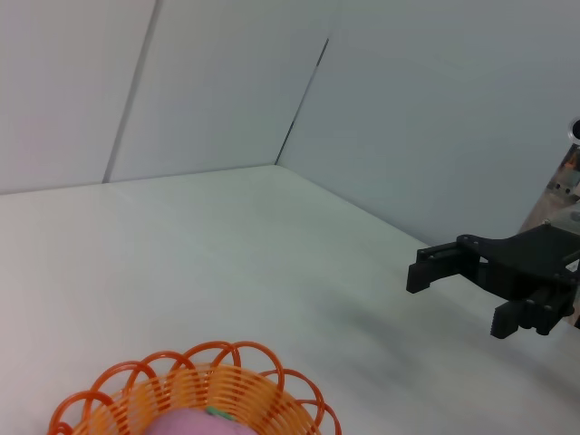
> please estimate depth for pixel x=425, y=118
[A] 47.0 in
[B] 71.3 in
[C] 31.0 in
[C] 31.0 in
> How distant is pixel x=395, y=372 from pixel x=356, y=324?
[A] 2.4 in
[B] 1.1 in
[A] 2.4 in
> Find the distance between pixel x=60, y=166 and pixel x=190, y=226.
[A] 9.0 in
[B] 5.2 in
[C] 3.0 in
[B] 5.2 in
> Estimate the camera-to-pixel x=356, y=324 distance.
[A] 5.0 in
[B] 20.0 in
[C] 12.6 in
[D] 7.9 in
[B] 20.0 in
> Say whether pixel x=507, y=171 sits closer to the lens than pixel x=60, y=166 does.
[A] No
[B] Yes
[A] No
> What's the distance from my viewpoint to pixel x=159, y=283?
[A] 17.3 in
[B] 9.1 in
[A] 17.3 in
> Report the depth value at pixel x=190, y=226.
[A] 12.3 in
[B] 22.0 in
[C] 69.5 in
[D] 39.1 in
[B] 22.0 in
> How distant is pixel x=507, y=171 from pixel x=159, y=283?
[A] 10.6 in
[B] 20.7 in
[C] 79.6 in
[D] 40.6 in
[B] 20.7 in
